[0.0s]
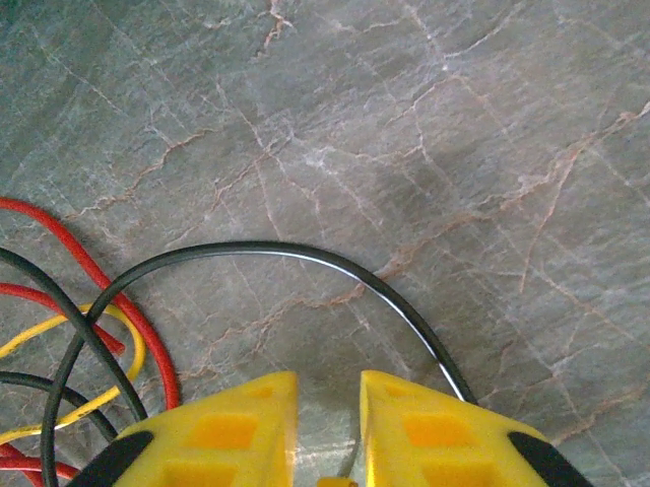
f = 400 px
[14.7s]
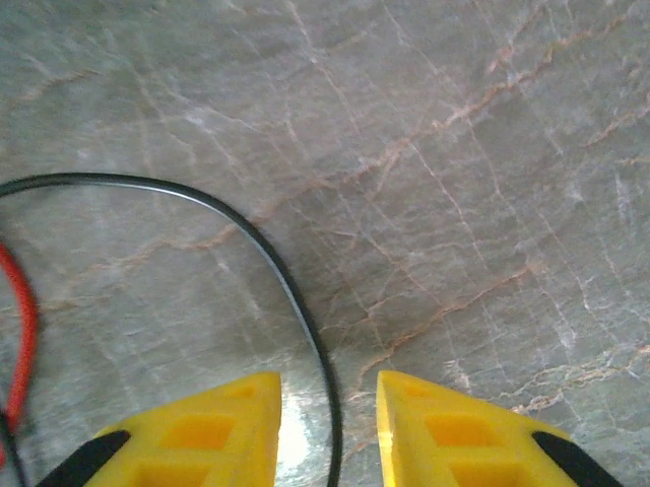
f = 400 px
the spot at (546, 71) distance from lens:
0.11 m
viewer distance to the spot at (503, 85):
0.11 m
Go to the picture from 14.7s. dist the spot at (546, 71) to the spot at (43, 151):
0.14 m
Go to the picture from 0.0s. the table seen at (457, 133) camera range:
0.09 m
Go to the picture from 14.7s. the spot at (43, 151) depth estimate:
0.11 m
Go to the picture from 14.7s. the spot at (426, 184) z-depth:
0.11 m
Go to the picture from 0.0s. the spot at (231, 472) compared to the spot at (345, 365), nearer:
The spot at (231, 472)
